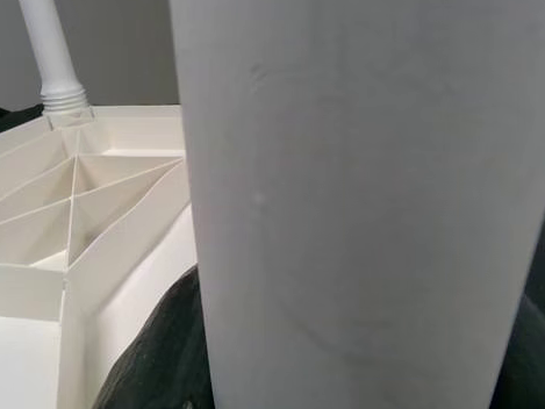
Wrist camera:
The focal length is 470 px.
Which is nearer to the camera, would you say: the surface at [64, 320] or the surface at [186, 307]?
The surface at [186, 307] sits closer.
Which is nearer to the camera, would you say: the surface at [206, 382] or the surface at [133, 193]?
The surface at [206, 382] sits closer.
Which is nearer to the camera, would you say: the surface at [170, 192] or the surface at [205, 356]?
The surface at [205, 356] sits closer.
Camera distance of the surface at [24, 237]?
I'd say 32.3 centimeters.
